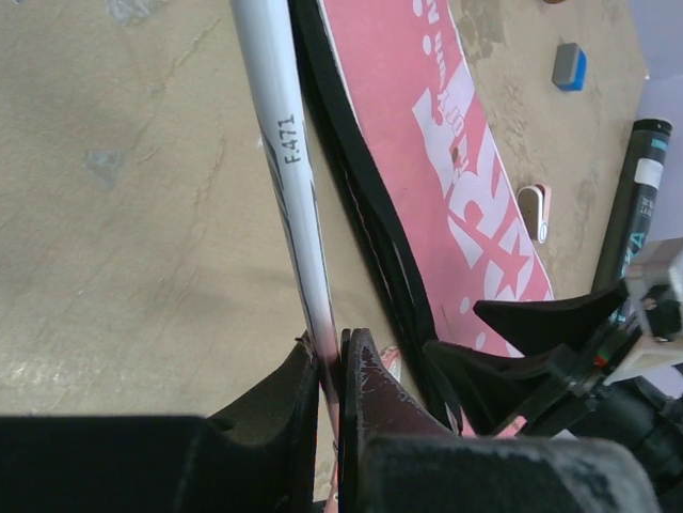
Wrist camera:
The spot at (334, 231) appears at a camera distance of 12.3in.
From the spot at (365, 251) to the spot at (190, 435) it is 11.5in.
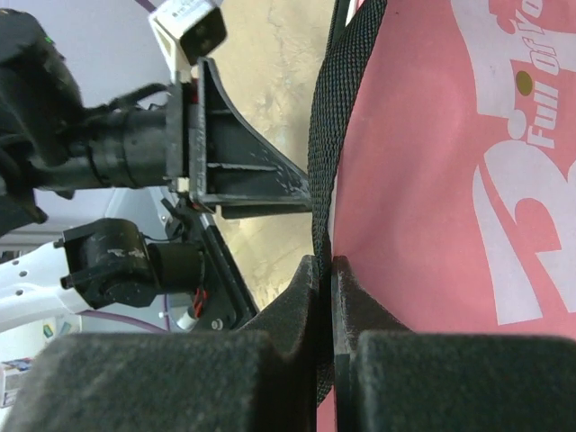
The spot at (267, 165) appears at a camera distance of 10.7in.
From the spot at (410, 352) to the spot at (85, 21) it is 24.0in.
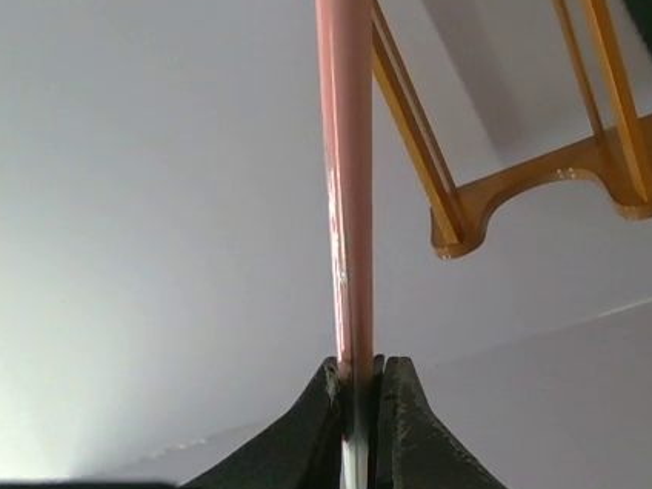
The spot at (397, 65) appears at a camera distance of 20.1in.
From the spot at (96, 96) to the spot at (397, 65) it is 10.4in.
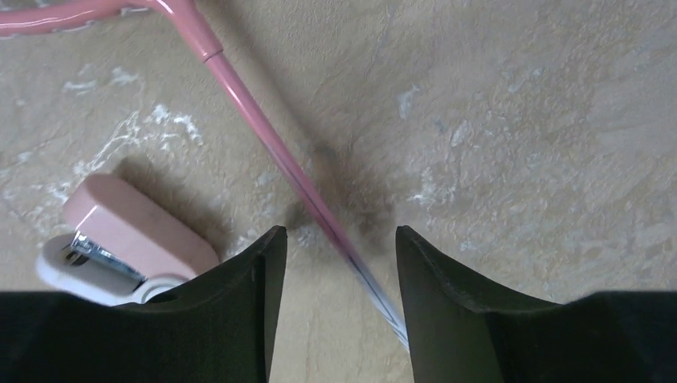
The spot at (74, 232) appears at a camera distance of 5.4in.
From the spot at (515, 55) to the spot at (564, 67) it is 0.9in.
